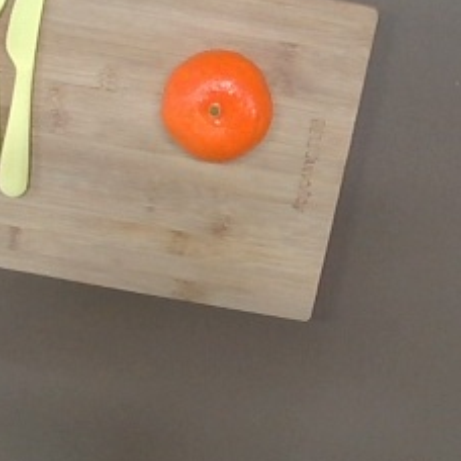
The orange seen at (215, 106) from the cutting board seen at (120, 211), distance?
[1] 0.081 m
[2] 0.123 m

2

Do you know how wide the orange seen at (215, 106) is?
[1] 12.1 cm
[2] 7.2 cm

2

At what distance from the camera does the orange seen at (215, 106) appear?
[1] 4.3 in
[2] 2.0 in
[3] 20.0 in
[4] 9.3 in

3

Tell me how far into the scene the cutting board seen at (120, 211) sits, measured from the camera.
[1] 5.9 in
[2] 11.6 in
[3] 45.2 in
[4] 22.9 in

4

